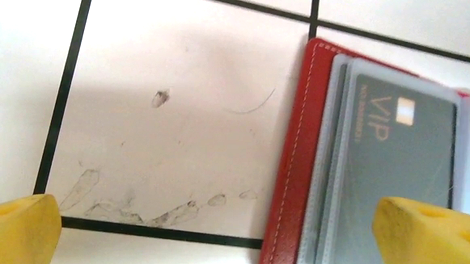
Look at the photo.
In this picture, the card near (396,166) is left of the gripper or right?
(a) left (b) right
b
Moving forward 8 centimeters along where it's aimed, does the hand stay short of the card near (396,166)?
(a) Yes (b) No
b
